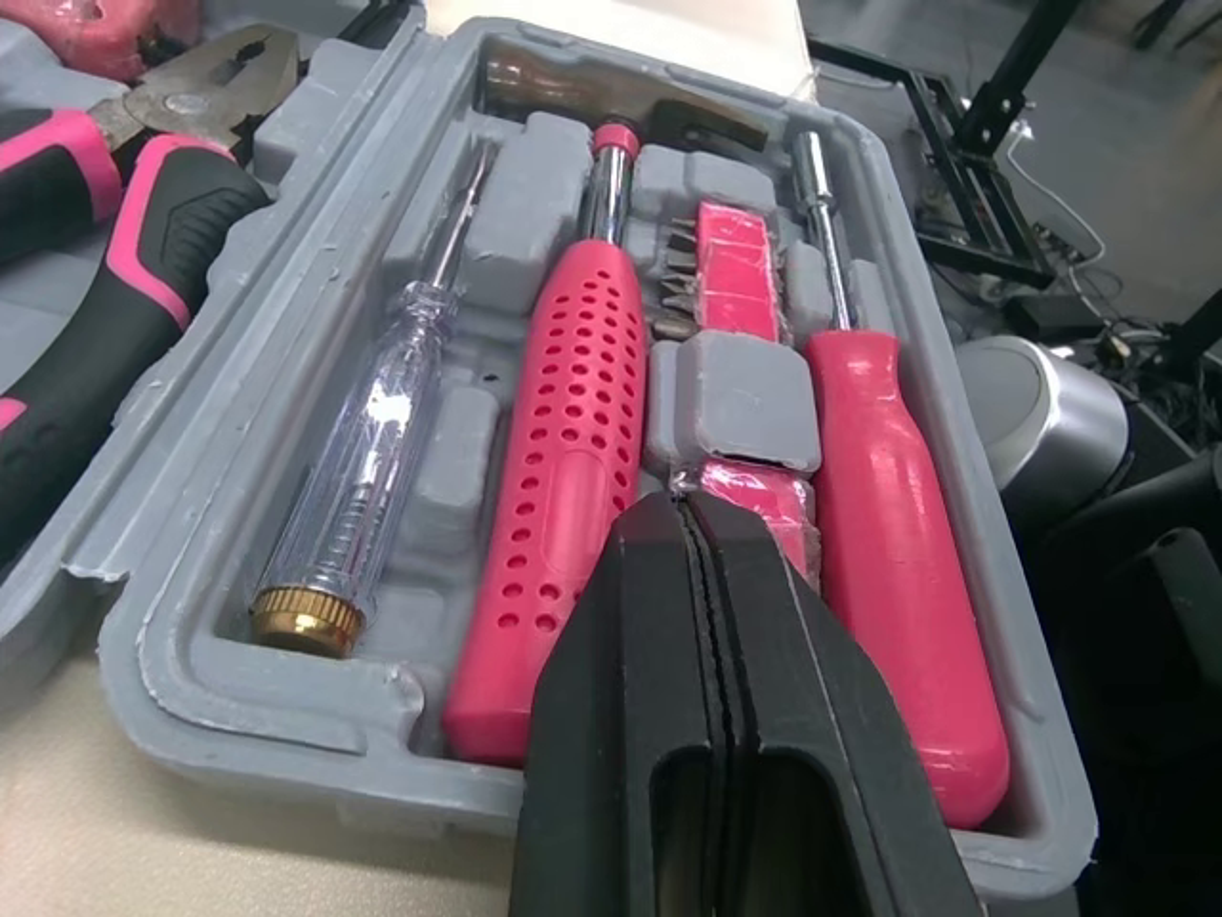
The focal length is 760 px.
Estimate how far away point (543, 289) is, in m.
0.140
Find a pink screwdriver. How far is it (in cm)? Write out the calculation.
Location: (896, 514)
Opposite edges: (816, 498), (934, 468)
Apparent span = sqrt((934 - 816)^2 + (498 - 468)^2) = 122 px
Actual span ≈ 2.0 cm
Depth = focal length * actual span / apparent span = 760 * 2.0 / 122 = 12.5 cm
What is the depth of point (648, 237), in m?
0.159
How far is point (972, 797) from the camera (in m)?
0.091
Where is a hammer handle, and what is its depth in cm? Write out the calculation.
Location: (562, 459)
Opposite edges: (509, 434), (638, 462)
Apparent span = sqrt((638 - 509)^2 + (462 - 434)^2) = 132 px
Actual span ≈ 2.0 cm
Depth = focal length * actual span / apparent span = 760 * 2.0 / 132 = 11.5 cm
